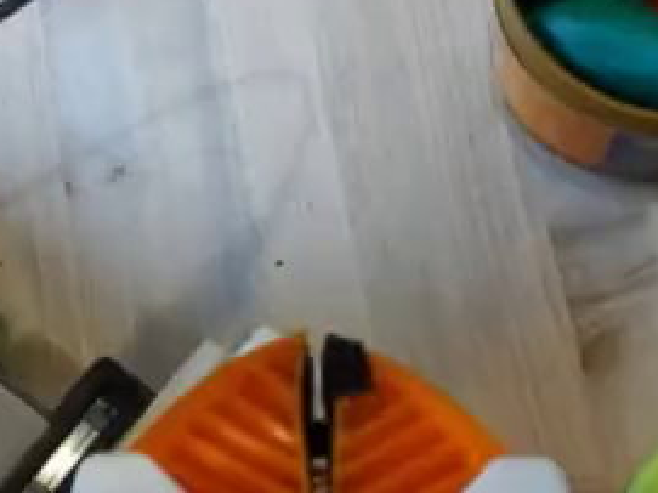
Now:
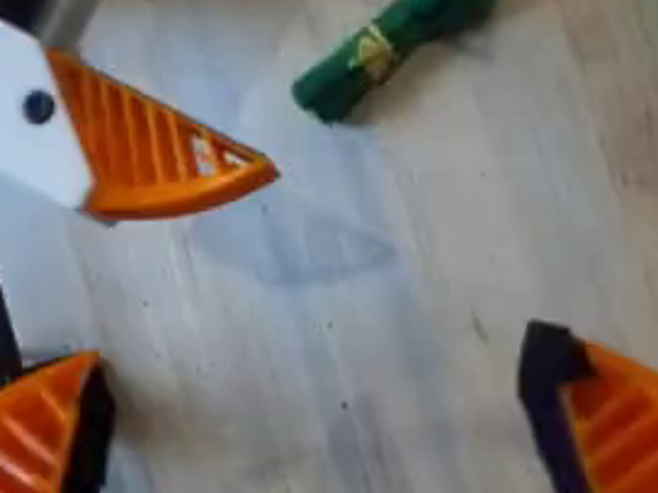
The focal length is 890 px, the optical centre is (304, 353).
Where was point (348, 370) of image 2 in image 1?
out of view
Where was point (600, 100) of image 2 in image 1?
out of view
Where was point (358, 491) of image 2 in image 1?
out of view
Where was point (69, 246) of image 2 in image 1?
out of view
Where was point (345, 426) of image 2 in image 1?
out of view
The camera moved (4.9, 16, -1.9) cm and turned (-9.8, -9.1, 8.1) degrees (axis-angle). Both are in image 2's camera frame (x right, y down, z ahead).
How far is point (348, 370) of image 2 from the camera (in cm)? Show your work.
Match in image 1: out of view, so can't triangulate
Depth ≈ 43.8 cm
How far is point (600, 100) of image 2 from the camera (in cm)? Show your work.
Match in image 1: out of view, so can't triangulate
Depth ≈ 40.4 cm
